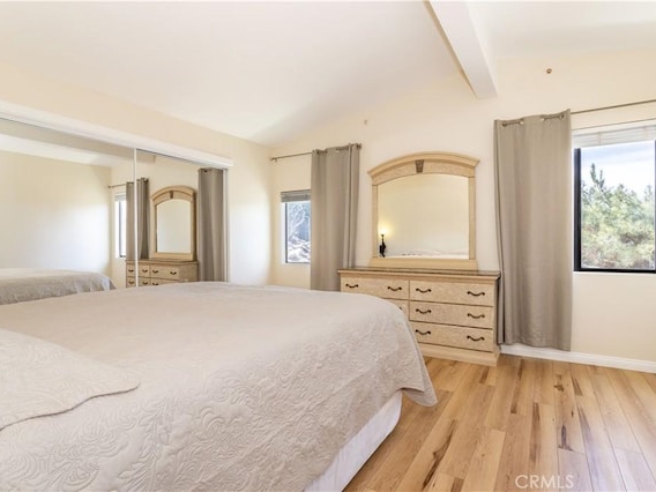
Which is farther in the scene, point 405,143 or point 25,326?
point 405,143

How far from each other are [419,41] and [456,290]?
85.6 inches

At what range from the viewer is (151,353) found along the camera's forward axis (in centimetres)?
108

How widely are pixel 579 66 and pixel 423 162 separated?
154 centimetres

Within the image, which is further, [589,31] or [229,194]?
[229,194]

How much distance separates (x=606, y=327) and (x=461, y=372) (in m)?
1.34

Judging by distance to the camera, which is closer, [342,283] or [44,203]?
[44,203]

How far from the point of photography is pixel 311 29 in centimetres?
266

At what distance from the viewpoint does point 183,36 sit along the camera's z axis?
8.20 feet

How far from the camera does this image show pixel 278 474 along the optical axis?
3.64 ft

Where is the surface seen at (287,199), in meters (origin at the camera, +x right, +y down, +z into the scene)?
(-0.52, -0.61, 4.72)

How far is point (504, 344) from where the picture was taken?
3.40 meters

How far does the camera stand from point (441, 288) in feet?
10.9

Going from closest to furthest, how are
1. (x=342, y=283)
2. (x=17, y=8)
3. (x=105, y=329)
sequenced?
(x=105, y=329)
(x=17, y=8)
(x=342, y=283)

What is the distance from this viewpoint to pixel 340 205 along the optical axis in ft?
13.8

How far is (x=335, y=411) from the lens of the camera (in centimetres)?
138

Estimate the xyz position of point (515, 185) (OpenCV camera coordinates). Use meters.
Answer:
(1.73, -0.56, 3.29)

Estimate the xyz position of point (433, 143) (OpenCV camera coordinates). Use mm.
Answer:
(1118, -1075, 3781)

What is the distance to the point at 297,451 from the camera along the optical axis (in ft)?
3.90

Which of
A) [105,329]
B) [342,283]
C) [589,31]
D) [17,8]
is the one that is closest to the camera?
[105,329]

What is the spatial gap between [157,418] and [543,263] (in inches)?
129

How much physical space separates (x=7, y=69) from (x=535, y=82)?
4.10 metres

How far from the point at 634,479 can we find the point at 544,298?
177 cm
